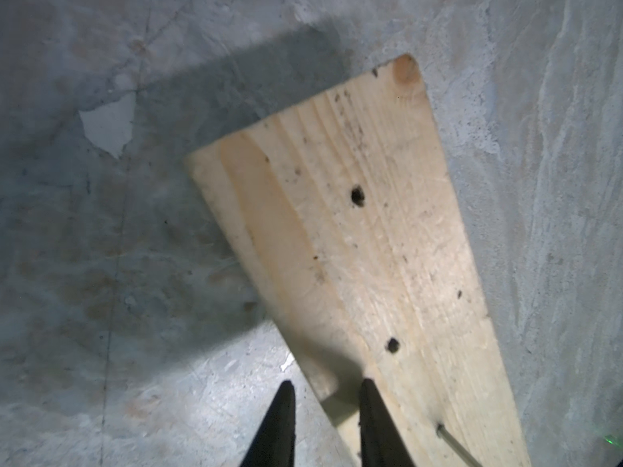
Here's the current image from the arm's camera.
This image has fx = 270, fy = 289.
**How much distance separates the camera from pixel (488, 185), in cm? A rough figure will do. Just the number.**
15

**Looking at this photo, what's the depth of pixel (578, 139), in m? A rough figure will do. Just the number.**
0.17

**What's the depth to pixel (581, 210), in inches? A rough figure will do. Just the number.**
7

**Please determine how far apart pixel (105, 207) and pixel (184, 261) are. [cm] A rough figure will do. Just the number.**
3

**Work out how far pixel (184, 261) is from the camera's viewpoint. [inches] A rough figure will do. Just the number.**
4

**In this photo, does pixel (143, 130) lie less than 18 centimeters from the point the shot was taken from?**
Yes

